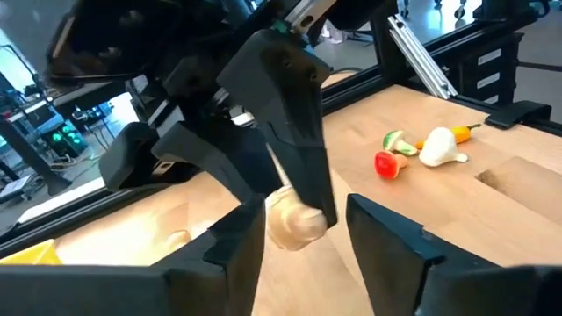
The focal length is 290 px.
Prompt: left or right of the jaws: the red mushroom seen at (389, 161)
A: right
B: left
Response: A

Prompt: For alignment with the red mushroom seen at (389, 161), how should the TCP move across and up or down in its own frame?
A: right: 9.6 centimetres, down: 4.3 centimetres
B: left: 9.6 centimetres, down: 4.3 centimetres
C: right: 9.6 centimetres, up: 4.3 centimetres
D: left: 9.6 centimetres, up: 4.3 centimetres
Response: A

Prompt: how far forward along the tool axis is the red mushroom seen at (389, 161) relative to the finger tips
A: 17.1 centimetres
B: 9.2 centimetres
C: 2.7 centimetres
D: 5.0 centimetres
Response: A

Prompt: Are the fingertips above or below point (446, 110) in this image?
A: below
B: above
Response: A

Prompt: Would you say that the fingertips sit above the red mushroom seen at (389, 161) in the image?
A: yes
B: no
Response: B

